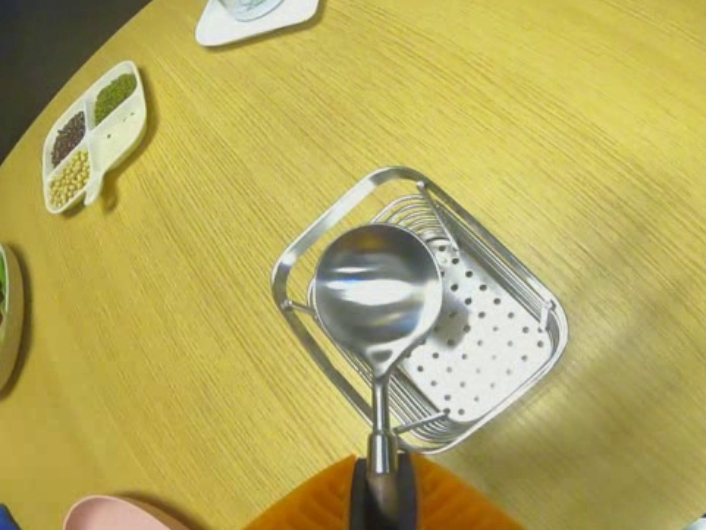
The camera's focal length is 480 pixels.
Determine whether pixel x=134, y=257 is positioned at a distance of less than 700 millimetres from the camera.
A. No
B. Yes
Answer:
B
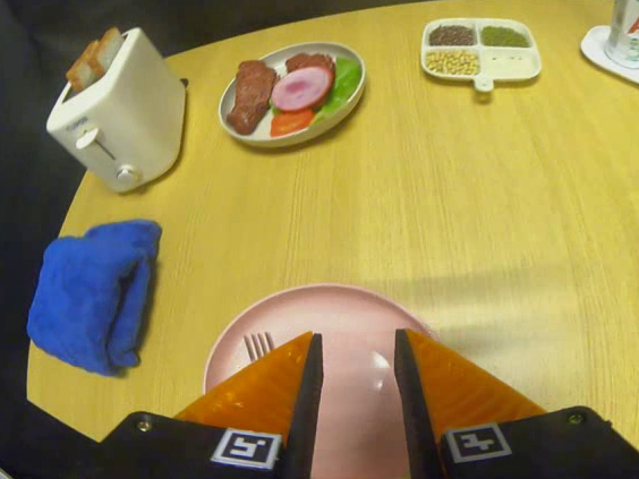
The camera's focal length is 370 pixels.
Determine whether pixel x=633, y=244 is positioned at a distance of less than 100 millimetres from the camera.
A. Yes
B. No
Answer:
B
